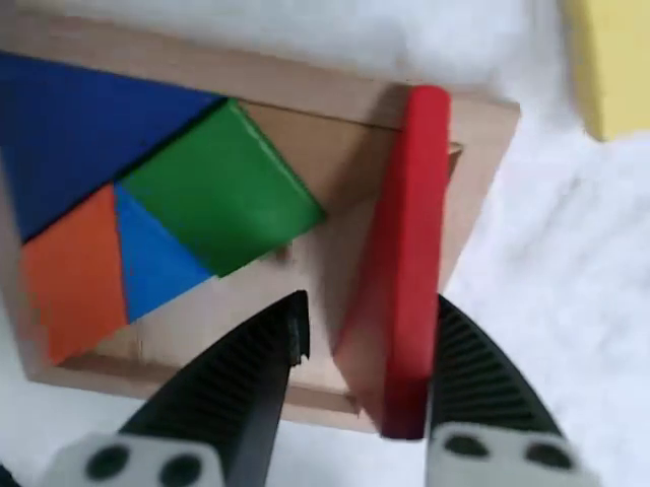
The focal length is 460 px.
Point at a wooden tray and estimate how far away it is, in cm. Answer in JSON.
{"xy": [255, 76], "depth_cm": 10.0}
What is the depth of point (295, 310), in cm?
11.9
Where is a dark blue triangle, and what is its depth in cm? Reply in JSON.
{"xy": [71, 122], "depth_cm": 10.7}
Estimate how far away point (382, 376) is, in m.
0.10
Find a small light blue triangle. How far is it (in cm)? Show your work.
Pixel: (157, 259)
Opposite edges: (116, 206), (170, 299)
Size in pixels = √((170 − 116)² + (299 − 206)²) = 108 px
Actual size ≈ 3.1 cm
Depth = focal length × actual size ÷ size in pixels = 460 × 3.1 ÷ 108 = 13.2 cm
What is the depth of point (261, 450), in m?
0.10
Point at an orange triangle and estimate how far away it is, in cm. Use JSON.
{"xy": [71, 275], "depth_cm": 13.2}
